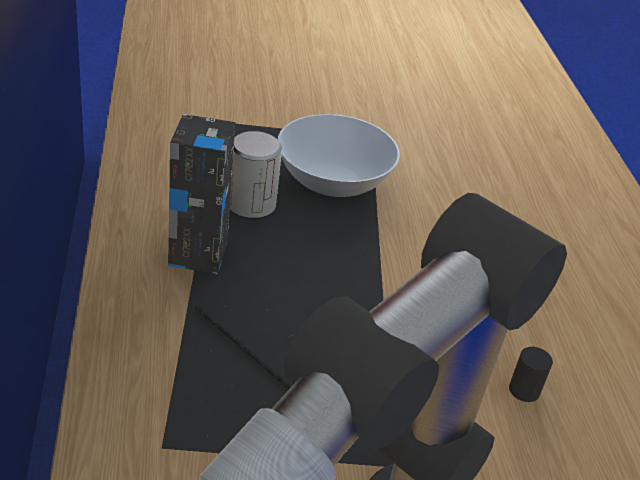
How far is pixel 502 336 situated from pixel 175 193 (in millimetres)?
533

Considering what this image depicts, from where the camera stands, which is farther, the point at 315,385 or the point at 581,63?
the point at 581,63

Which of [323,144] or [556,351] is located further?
[323,144]

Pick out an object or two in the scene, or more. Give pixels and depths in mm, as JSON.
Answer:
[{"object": "cylinder", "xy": [530, 374], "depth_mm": 1070}, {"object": "can", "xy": [255, 174], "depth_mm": 1267}]

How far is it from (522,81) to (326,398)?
4.191 feet

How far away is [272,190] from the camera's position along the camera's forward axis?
4.270 ft

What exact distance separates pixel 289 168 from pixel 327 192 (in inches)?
2.68

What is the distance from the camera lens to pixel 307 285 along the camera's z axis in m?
1.219

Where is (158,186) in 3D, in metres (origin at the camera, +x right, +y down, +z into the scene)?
(-0.245, -0.081, 1.357)

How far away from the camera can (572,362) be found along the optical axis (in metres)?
1.163

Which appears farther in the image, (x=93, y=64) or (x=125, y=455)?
(x=93, y=64)

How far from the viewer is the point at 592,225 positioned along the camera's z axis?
1.411 metres

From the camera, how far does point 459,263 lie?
2.275ft

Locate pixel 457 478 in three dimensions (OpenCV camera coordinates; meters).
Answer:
(0.127, 0.221, 0.828)

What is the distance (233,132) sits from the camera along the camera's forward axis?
1.142 meters

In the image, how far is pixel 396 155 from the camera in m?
1.390

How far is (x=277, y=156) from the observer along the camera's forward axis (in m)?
1.269

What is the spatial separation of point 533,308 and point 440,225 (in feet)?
0.341
